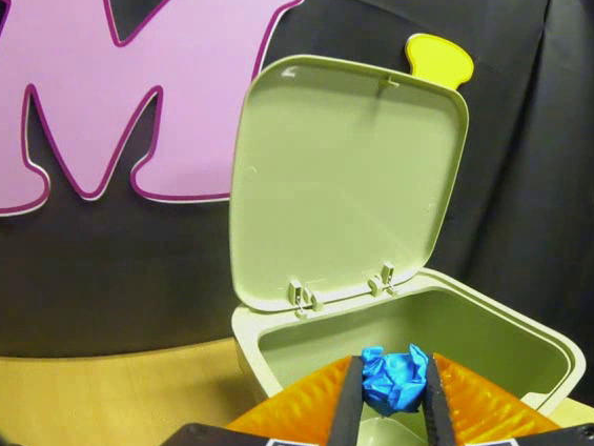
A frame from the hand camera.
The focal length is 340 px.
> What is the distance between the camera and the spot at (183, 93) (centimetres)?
around 29.9 cm
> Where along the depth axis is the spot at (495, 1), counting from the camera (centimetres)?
around 39.6 cm
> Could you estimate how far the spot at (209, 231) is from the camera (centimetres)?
around 39.1 cm
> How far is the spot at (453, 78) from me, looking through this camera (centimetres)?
around 42.5 cm
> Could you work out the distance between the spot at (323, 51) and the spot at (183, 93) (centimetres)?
around 16.0 cm
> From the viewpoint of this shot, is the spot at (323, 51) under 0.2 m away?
no
